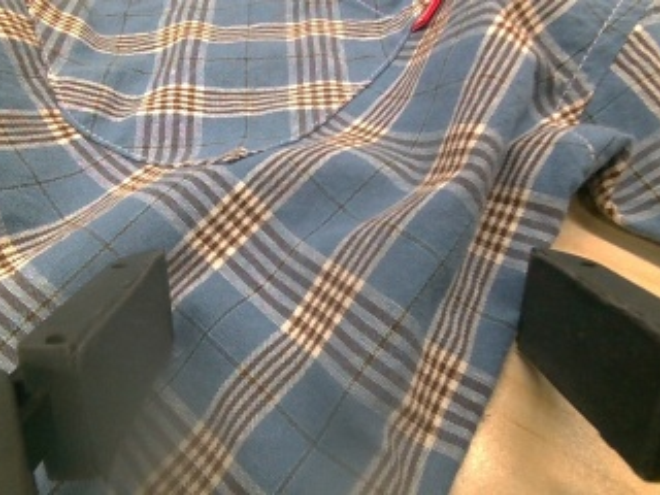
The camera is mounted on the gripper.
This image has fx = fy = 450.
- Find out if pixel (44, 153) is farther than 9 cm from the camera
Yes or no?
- yes
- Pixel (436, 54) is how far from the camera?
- 15.9 cm
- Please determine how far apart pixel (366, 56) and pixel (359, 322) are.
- 12.0 cm
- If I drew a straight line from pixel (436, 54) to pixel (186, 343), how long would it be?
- 12.8 cm
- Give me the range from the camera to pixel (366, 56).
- 17.6 cm
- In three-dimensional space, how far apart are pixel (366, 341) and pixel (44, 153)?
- 12.0 cm
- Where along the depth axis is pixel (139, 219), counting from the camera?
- 11.2 cm
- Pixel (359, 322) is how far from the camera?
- 9.9 cm
